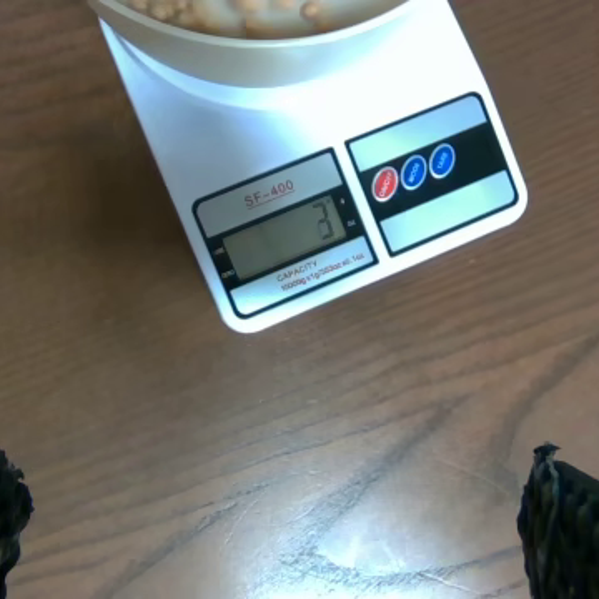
How long is a straight line from the fingertips to the scale at (341, 173)? Reply in plain English.
Answer: 17.0 centimetres away.
